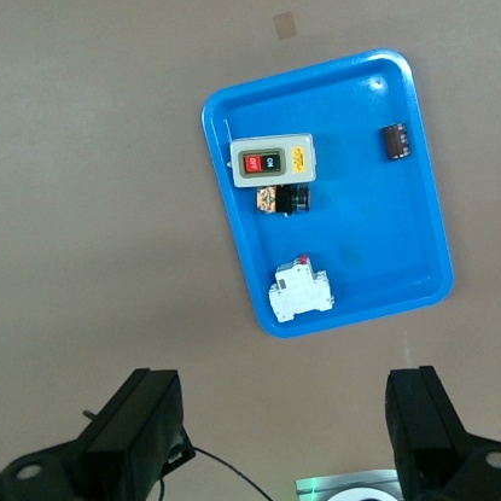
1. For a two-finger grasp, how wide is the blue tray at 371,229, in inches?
10.3 in.
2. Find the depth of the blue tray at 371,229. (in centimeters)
62.8 cm.
